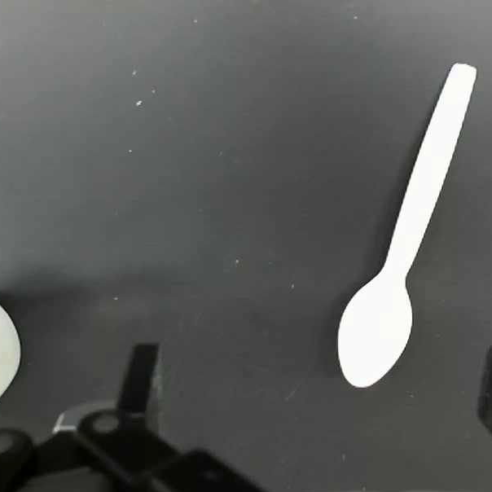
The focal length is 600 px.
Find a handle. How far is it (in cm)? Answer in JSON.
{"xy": [450, 108], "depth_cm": 25.0}
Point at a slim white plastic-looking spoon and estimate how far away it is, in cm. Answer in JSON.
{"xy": [375, 331], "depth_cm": 27.6}
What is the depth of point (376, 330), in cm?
27.6
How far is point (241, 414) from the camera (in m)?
0.314
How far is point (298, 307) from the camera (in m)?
0.290
